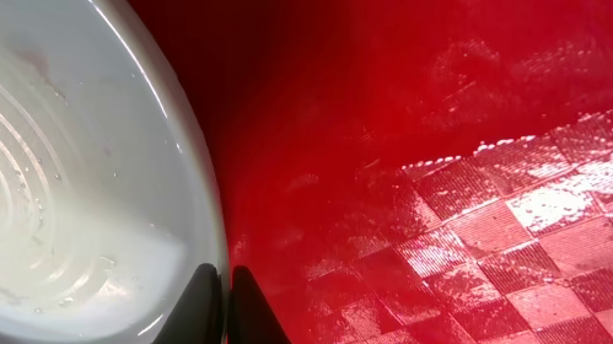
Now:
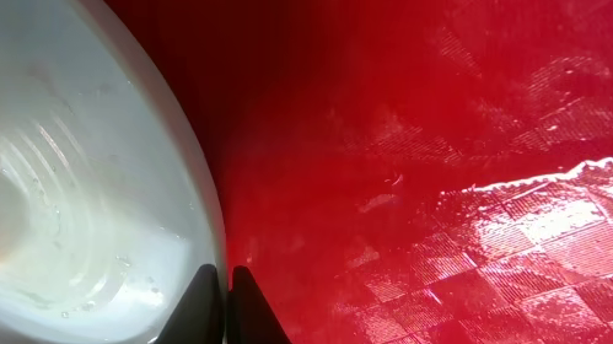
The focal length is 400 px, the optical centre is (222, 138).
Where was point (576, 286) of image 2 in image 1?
[478, 262]
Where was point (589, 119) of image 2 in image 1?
[483, 101]
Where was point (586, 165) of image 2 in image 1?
[482, 145]
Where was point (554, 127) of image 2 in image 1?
[454, 108]
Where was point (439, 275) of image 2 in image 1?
[358, 254]
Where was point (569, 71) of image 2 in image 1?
[465, 55]
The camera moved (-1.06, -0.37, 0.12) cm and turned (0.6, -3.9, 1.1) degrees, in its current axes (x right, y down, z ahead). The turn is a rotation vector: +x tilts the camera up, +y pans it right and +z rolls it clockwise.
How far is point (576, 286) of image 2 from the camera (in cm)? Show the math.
Match in image 1: (478, 262)
Lens distortion: small
Without the rotation = (478, 262) rotated by (-0.6, 3.9, -1.1) degrees = (522, 267)
Disparity in x = 522 - 576 = -54 px
Pixels from centre = 522 - 222 = 300 px
Depth = (focal length * move right - pixels from centre * move ahead) / disparity = (400 * (-1.06) - 300 * 0.12) / (-54) = (-424 - 36) / (-54) = -460 / (-54) = 8.5 cm
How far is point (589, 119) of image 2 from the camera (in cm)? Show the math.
Match in image 1: (483, 101)
Lens distortion: small
Without the rotation = (483, 101) rotated by (-0.6, 3.9, -1.1) degrees = (523, 98)
Disparity in x = 523 - 589 = -66 px
Pixels from centre = 523 - 222 = 301 px
Depth = (focal length * move right - pixels from centre * move ahead) / disparity = (400 * (-1.06) - 301 * 0.12) / (-66) = (-424 - 36.12) / (-66) = -460.12 / (-66) = 7.0 cm
